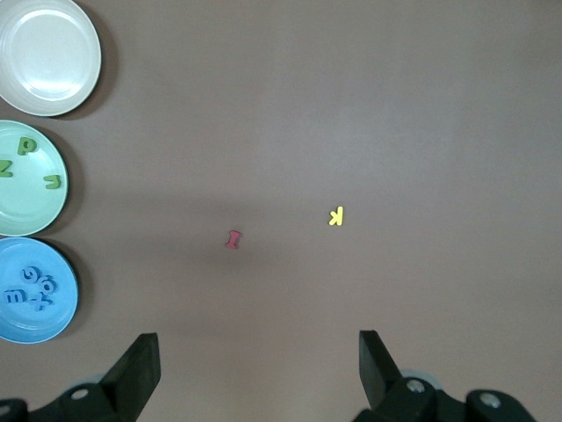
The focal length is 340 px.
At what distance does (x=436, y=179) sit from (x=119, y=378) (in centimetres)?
58.6

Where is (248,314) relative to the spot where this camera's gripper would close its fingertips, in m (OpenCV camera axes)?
(-0.052, 0.128, 0.462)

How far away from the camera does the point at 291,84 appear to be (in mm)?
576

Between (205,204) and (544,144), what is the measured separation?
597 millimetres

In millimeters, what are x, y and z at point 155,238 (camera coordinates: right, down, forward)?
(-230, 48, 613)

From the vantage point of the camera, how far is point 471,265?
60.6cm

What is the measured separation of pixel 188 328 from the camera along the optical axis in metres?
0.63

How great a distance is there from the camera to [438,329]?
622 mm

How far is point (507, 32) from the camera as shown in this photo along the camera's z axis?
55.8 centimetres

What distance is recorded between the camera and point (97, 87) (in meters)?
0.58

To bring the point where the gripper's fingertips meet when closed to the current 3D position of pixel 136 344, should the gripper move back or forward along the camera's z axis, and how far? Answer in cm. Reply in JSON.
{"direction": "back", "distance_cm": 3.1}

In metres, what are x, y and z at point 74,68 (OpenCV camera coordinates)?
(-0.358, -0.247, 0.577)

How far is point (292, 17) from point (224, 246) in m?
0.41

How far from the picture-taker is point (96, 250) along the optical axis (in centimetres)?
61.9

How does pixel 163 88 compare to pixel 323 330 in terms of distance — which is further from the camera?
pixel 323 330

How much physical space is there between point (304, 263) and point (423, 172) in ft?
0.86

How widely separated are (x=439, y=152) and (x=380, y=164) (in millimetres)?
103

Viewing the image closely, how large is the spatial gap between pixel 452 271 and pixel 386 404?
0.58 metres

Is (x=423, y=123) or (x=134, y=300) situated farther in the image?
(x=134, y=300)

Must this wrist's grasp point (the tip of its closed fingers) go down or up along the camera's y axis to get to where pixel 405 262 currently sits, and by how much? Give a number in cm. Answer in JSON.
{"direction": "down", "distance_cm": 3.0}

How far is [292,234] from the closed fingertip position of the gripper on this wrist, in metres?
0.44

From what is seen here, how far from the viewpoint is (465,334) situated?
0.62 metres

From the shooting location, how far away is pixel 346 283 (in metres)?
0.61

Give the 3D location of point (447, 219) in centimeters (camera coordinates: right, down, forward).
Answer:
(29.0, 1.2, 59.7)
